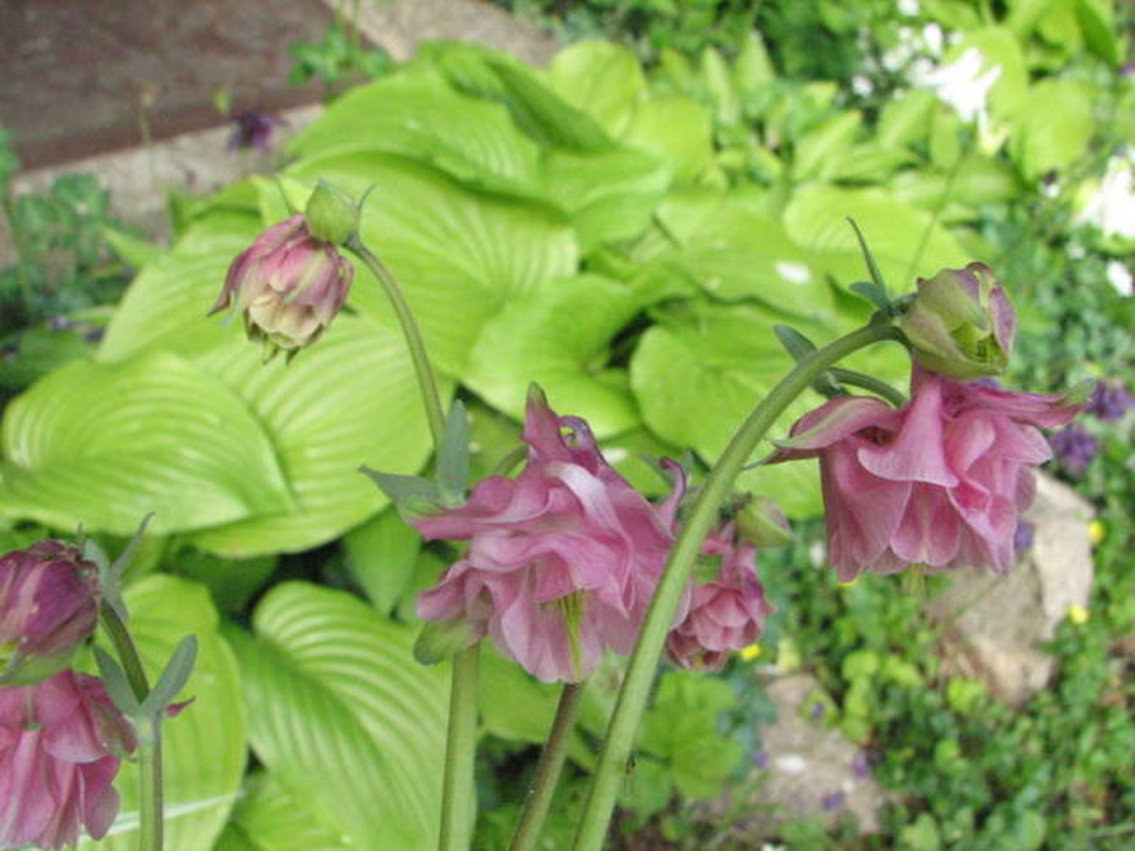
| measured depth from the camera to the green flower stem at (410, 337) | 42.0 cm |
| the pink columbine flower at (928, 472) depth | 35.9 cm |
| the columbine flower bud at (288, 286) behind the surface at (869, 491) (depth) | 5.9 cm |
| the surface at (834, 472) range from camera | 37.5 cm |
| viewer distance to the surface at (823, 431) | 36.5 cm |
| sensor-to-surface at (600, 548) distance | 37.0 cm |
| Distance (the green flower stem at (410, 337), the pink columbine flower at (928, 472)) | 13.3 cm |
